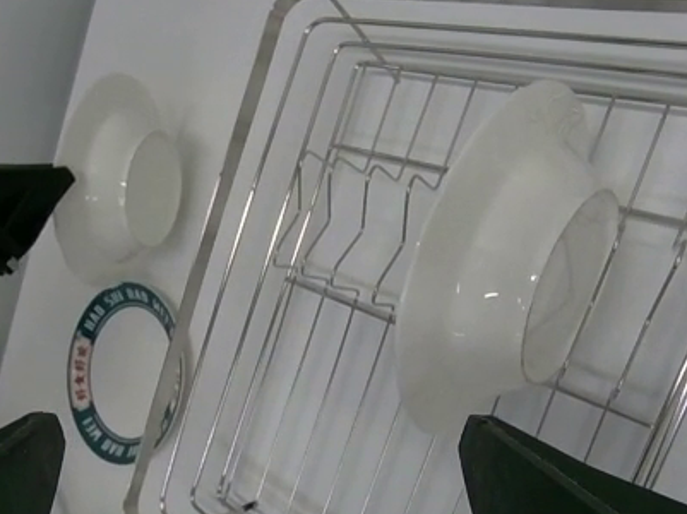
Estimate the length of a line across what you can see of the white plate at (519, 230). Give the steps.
Physical span ≈ 17.8 cm
Edges: (436, 432), (575, 97)
Apparent span = sqrt((575 - 436)^2 + (432 - 97)^2) = 363 px
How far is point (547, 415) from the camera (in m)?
0.416
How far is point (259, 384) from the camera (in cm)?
56.7
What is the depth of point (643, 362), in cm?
38.4
